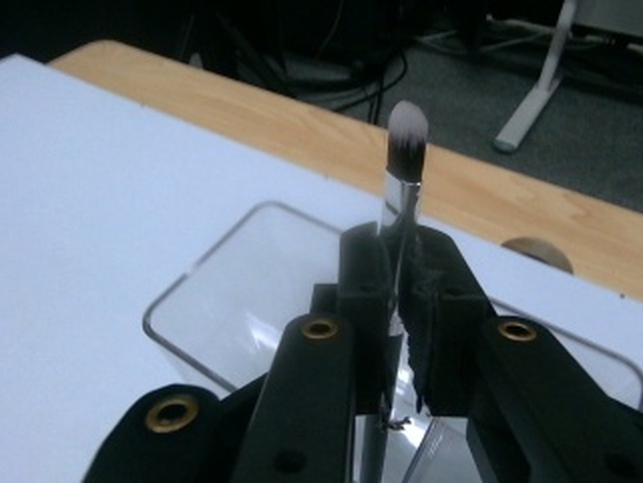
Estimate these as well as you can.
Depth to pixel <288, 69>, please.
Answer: Roughly 151.0 centimetres
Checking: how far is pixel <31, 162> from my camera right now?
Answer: Roughly 35.8 centimetres
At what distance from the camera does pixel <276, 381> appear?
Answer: Roughly 6.1 centimetres
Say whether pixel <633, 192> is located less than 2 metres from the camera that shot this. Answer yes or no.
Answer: Yes
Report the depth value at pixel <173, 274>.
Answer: Roughly 27.0 centimetres
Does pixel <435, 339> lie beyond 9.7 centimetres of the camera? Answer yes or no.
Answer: No
